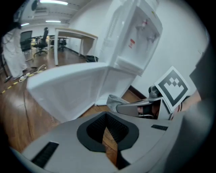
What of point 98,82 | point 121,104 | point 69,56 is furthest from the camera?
point 69,56

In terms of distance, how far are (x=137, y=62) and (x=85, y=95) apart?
38.9cm

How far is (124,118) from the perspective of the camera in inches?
2.88

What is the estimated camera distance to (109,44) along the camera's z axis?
0.203 m

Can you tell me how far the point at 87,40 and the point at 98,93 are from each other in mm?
1866

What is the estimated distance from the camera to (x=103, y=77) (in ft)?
0.934

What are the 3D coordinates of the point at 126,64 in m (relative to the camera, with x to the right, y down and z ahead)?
(0.095, -0.110, 0.241)

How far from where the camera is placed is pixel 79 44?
1.624m

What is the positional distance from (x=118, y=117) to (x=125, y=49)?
0.941 feet

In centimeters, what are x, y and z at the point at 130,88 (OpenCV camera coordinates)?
(44.7, 4.1, 92.3)

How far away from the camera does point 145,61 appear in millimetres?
282

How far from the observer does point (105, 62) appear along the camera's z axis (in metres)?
0.248

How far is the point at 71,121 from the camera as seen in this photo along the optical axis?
6.1 centimetres

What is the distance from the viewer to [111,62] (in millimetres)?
228

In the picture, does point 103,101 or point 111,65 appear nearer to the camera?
point 111,65

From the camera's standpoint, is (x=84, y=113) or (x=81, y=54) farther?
(x=81, y=54)

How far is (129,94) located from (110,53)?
0.788 meters
